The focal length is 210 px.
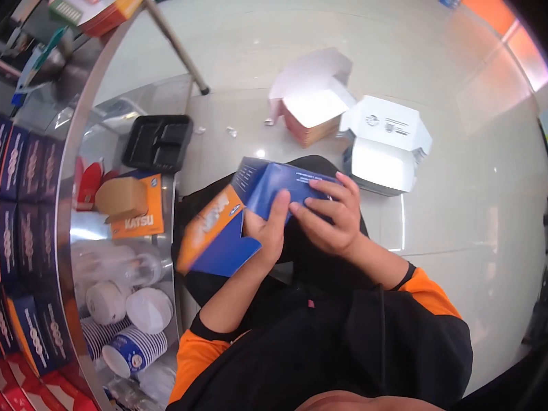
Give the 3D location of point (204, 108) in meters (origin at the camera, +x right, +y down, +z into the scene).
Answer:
(-0.255, -0.369, 0.711)

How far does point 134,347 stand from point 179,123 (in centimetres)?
64.1

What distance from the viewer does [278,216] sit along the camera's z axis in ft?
0.758

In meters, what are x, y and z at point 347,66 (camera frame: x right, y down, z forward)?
(0.218, -0.401, 0.487)

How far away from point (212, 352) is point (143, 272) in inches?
14.50

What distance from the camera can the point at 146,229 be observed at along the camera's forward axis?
52.7 cm

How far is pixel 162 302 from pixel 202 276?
146 mm

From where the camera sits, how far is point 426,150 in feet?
1.627

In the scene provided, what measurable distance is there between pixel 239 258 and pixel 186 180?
558 millimetres

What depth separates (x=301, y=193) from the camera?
0.861 feet

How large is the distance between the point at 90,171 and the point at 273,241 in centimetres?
67.4

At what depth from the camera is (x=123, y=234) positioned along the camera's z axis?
21.09 inches

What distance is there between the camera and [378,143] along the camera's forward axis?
534mm

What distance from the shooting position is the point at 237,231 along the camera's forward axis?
0.758 feet

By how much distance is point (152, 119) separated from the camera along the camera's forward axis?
0.541m

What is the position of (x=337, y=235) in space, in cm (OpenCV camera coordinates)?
(7.4, 3.5, 23.7)

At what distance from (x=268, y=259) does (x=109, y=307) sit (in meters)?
0.500

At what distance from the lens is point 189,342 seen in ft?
0.931
